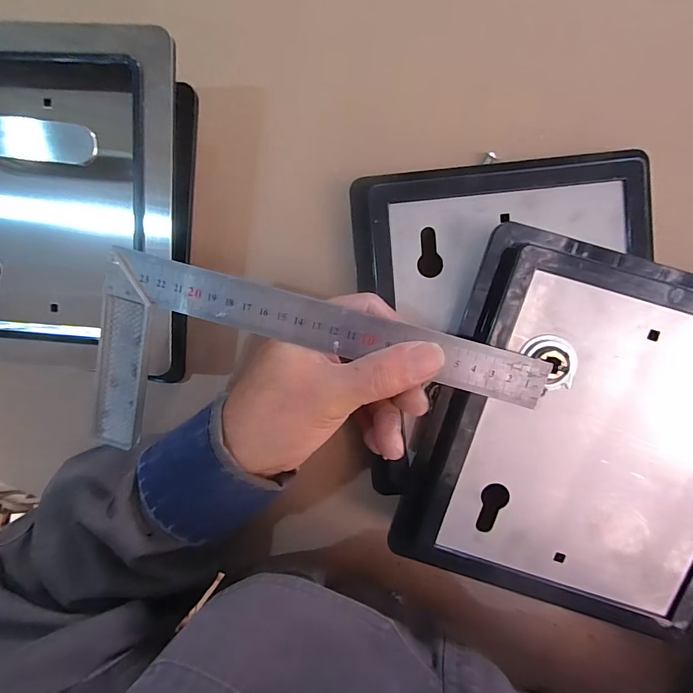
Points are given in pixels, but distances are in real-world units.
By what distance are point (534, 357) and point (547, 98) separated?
57.4 centimetres

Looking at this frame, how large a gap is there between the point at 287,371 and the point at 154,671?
0.482 feet

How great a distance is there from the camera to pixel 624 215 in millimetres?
247

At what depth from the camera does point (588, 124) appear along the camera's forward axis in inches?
22.34

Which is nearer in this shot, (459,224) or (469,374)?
(469,374)

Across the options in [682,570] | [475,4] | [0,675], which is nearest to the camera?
[0,675]

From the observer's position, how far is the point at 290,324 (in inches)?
8.66

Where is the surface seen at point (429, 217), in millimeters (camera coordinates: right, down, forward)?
(53, -82, 255)

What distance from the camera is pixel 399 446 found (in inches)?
8.74

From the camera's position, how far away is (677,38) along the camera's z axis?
0.468m

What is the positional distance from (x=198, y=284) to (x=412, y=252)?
5.22 inches

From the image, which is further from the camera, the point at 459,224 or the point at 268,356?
the point at 459,224

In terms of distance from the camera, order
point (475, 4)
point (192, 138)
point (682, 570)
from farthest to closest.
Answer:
1. point (475, 4)
2. point (192, 138)
3. point (682, 570)

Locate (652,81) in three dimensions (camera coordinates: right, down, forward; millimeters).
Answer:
(384, -333, 500)

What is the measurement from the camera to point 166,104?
25.1cm

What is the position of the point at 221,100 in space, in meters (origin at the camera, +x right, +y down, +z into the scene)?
(-0.095, -0.187, 0.302)

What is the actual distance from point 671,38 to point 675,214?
205 mm

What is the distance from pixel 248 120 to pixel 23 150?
159 mm

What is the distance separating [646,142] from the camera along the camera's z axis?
1.674 feet

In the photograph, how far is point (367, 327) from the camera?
0.721 feet

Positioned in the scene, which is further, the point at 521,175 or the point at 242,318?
the point at 521,175

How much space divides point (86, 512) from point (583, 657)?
0.354 m

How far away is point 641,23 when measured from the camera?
0.498 m
